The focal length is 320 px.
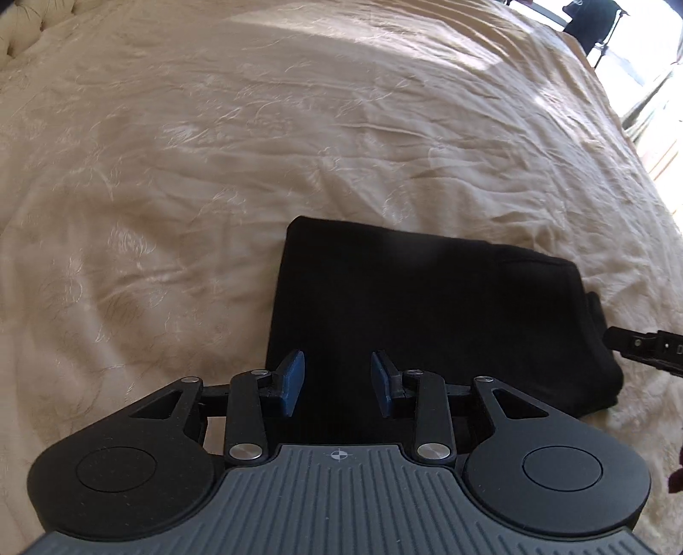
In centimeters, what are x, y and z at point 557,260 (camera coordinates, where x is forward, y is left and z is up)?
(25.9, -21.7, 2.3)

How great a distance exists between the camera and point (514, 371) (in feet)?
0.717

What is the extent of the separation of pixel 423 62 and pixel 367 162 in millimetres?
385

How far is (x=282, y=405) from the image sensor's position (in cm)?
9.5

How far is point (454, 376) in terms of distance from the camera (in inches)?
7.93

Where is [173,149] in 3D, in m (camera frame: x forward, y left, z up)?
(0.300, 0.187, 0.153)

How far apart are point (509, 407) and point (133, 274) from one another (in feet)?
0.917

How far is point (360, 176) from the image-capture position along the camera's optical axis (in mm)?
306

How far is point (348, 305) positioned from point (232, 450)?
17.5cm

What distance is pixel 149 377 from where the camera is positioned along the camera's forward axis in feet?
0.661

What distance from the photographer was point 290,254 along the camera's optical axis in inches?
9.67

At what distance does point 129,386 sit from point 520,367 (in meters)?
0.310

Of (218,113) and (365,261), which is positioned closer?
(365,261)

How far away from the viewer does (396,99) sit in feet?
1.301

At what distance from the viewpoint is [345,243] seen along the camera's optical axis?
9.96 inches

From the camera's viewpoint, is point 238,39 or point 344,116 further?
point 238,39

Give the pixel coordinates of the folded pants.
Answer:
(427, 308)

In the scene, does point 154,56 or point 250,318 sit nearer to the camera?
point 250,318
